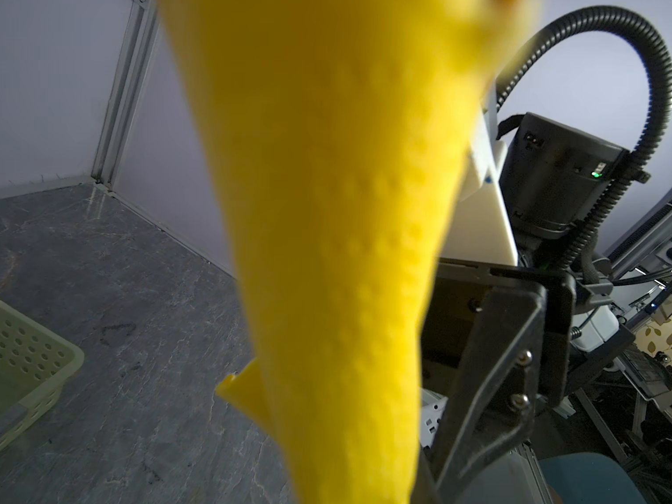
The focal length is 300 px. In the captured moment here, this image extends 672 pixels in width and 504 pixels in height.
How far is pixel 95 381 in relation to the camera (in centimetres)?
41.8

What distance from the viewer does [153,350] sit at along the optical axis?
0.486 meters

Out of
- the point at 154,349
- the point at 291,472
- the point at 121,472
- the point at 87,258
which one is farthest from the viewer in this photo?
the point at 87,258

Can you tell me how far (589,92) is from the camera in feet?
1.618

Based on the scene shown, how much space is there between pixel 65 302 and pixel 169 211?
1.017 ft

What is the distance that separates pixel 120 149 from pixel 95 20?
0.236m

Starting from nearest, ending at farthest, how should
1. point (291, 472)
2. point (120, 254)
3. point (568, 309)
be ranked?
point (291, 472) → point (568, 309) → point (120, 254)

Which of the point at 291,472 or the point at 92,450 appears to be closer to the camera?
the point at 291,472

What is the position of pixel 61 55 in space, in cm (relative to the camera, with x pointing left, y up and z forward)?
(45.3, 30.5, 53.8)

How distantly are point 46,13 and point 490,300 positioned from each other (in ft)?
2.347

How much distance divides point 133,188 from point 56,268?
289 millimetres

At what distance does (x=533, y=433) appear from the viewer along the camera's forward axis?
0.074 meters

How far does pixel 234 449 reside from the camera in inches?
17.26

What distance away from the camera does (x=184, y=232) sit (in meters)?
0.753

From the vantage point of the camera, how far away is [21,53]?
1.622 ft

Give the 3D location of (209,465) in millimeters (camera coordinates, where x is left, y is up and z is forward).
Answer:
(162, -260, 408)

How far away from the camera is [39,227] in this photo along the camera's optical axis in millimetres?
543

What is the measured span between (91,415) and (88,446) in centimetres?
3.5

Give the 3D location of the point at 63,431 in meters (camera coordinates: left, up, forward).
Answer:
(0.303, -0.188, 0.367)

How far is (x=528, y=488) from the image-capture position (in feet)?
2.232

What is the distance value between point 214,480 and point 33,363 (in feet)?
0.791

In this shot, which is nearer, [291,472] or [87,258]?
[291,472]
